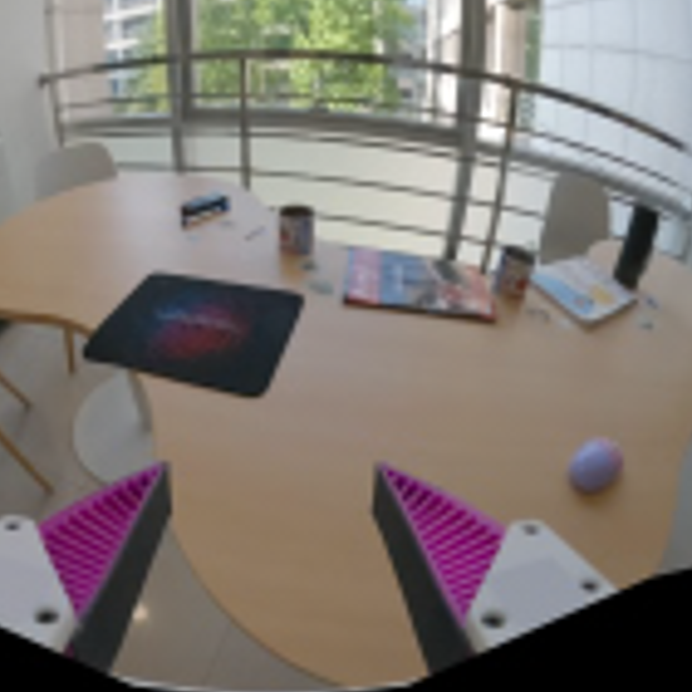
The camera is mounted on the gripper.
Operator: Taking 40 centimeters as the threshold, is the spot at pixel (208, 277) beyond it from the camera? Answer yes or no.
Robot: Yes.
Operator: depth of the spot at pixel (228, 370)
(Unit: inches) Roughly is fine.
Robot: ~22 inches.
